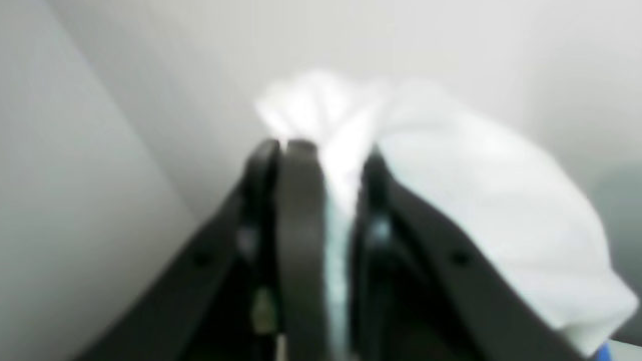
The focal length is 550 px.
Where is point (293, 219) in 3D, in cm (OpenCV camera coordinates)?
(-0.5, 0.7, 9.6)

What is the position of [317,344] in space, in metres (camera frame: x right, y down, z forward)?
(0.000, 0.030, 0.099)

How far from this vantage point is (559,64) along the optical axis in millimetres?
485

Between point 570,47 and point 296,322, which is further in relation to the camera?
point 570,47

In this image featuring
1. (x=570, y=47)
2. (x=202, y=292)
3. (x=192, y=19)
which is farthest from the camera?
(x=192, y=19)

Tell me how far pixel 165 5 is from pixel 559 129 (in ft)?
1.52

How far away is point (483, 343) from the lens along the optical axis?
0.218 feet

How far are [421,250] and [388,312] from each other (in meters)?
0.02

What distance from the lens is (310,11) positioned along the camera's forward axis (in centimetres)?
57.6

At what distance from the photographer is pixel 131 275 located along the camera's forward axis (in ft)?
2.92

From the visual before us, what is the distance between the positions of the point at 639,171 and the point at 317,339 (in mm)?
511

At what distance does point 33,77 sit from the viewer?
73.8 cm

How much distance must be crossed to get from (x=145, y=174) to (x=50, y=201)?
15.1 cm

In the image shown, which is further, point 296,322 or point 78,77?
point 78,77

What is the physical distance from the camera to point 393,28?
54.2 centimetres

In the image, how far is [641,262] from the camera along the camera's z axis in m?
0.57

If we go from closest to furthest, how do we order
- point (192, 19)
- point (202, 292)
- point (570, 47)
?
1. point (202, 292)
2. point (570, 47)
3. point (192, 19)

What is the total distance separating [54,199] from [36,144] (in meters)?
0.08

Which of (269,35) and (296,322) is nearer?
(296,322)

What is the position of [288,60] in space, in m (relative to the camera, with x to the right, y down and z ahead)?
(-0.036, -0.135, 0.630)

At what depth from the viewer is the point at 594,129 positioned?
0.51 metres

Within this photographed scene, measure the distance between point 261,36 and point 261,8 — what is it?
34 millimetres

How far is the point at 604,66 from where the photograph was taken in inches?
18.46
